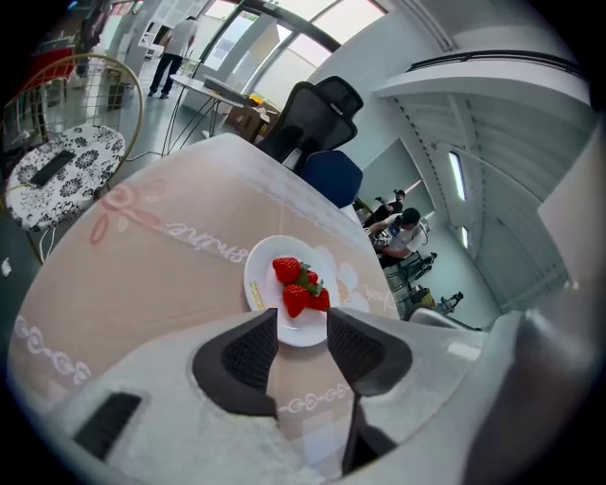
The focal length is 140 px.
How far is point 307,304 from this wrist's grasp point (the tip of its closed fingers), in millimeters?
68

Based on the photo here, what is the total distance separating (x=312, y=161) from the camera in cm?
93.7

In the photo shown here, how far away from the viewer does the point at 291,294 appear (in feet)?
0.517

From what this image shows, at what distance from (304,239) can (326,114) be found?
2.894ft

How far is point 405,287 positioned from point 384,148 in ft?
12.890

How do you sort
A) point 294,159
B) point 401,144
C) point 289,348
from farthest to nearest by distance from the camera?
point 401,144 > point 294,159 > point 289,348

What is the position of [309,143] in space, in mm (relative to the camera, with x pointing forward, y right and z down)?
(884, 40, -676)

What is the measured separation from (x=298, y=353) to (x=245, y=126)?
3.167 m

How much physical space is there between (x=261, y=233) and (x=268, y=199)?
0.090m

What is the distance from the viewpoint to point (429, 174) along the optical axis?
318.2 centimetres

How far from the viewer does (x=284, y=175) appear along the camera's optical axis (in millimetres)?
370

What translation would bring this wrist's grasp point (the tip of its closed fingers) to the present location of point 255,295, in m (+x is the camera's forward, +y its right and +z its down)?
(0.033, -0.059, 0.005)

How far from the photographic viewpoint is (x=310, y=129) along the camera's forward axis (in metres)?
0.792

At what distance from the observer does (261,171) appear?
302 millimetres

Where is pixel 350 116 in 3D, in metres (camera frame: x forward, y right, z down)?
(0.704, 0.297, -0.782)

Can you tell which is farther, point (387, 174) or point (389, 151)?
point (387, 174)

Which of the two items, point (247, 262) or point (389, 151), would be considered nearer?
point (247, 262)

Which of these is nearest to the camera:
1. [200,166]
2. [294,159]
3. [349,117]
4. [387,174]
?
[200,166]

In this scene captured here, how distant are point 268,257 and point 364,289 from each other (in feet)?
0.765

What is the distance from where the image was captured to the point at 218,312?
109 mm

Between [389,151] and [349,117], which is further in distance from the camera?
[389,151]

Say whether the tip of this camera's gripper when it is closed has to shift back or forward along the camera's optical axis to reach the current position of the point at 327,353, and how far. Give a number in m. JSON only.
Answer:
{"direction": "forward", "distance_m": 0.040}

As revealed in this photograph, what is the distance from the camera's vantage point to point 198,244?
130 mm

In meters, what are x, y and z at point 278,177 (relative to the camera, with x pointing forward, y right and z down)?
(0.341, -0.062, -0.159)

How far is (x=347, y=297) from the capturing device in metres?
0.244

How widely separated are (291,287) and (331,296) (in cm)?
8.7

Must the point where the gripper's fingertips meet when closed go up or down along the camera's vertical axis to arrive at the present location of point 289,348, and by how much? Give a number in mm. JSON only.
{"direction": "down", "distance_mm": 61}
